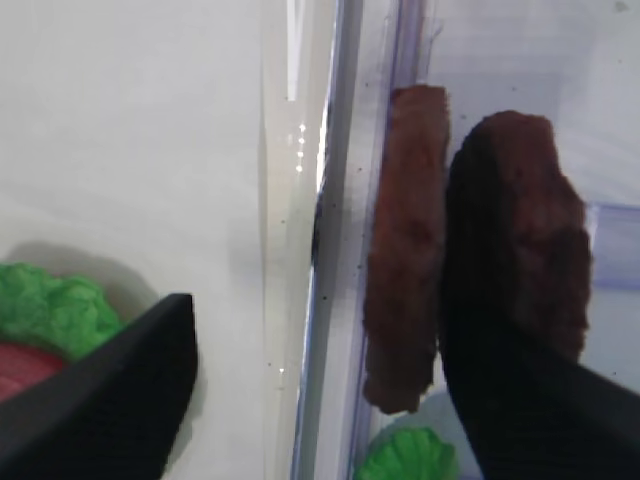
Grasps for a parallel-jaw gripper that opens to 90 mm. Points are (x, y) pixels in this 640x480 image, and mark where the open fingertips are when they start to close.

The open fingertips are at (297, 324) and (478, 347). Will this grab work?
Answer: Yes

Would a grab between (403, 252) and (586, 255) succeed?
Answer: No

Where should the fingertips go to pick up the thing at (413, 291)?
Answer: [[320, 248], [463, 259]]

